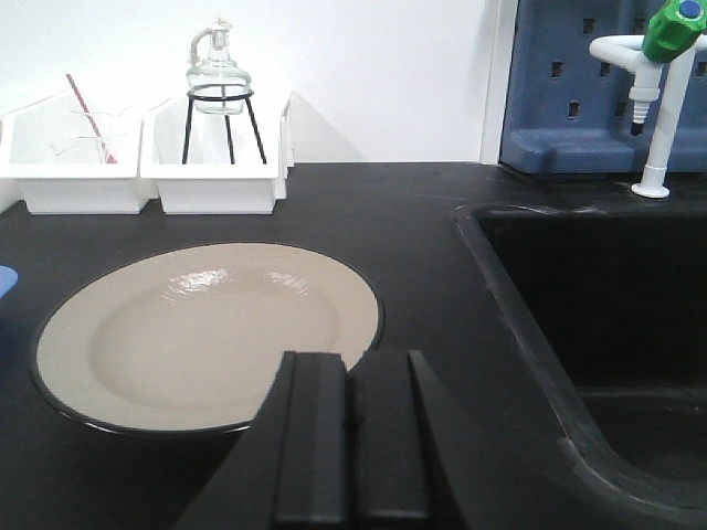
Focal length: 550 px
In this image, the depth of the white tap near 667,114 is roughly 66.5 cm.
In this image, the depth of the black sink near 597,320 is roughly 72.8 cm.
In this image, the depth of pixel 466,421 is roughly 9.2 cm.
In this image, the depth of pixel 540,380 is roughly 38.6 cm.
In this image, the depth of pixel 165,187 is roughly 63.9 cm.
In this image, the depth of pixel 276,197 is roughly 70.2 cm.
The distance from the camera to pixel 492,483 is 7.4 cm.
